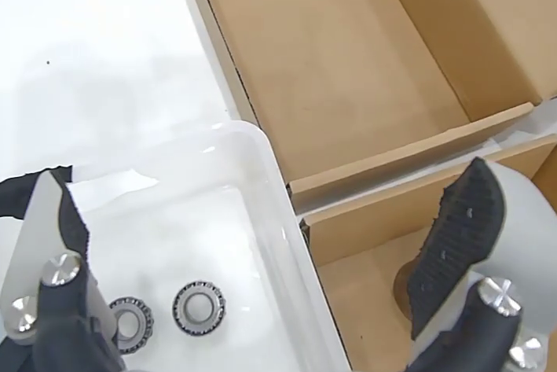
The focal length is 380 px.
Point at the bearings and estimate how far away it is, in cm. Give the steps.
Location: (199, 306)
Edges: (198, 280), (198, 337)
Apparent size = 337 − 280 = 57 px
Real size ≈ 3.8 cm
Depth = focal length × real size ÷ apparent size = 380 × 3.8 ÷ 57 = 25.3 cm
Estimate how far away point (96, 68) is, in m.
0.34
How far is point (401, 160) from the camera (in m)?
0.26
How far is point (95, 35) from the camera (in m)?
0.35
